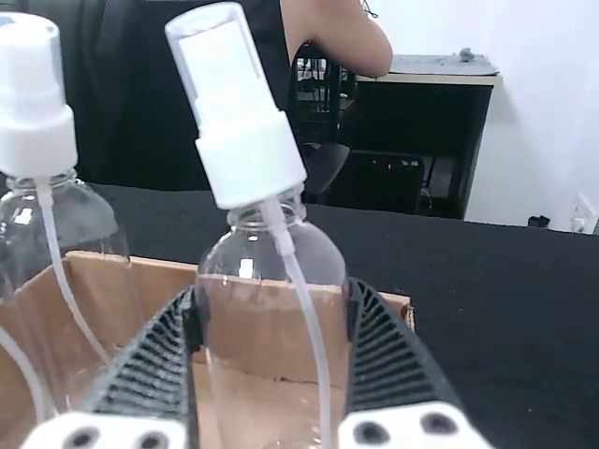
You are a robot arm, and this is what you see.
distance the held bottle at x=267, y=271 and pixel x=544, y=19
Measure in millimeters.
1828
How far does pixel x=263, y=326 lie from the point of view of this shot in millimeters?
115
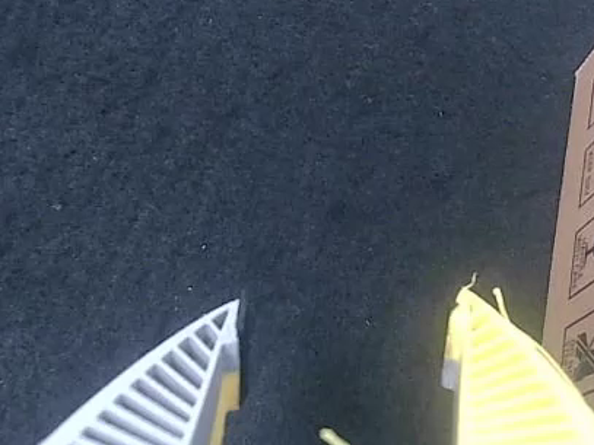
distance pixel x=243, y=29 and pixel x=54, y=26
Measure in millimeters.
62
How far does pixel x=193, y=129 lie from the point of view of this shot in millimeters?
213
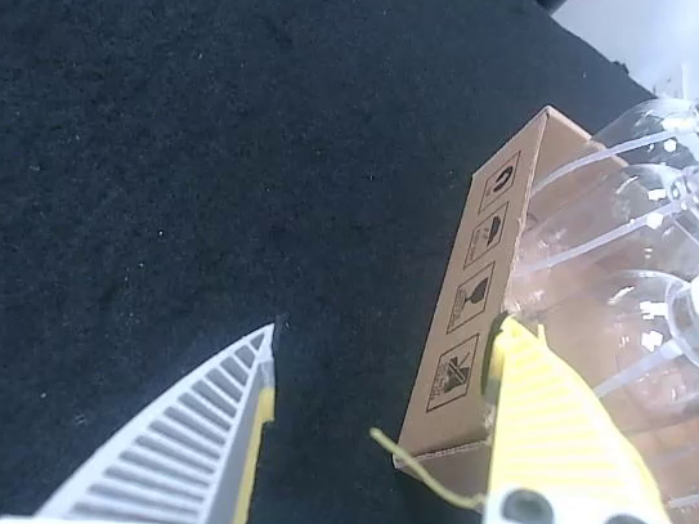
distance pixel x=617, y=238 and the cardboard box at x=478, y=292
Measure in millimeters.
49
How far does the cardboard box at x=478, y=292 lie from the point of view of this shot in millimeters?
208
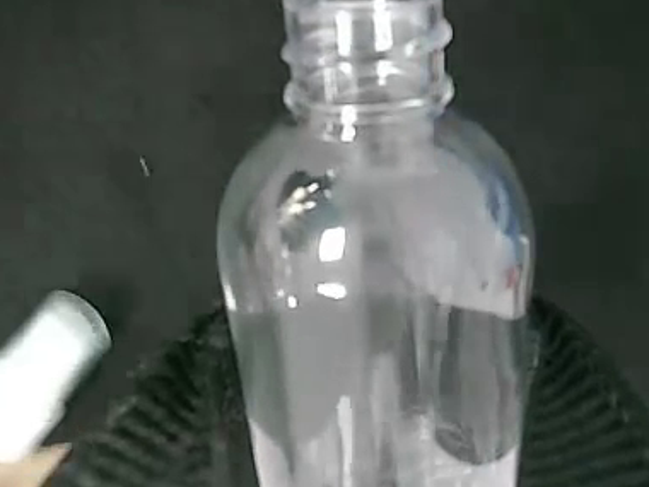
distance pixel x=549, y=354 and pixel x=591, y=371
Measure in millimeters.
7
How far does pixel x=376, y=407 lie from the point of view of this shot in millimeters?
114
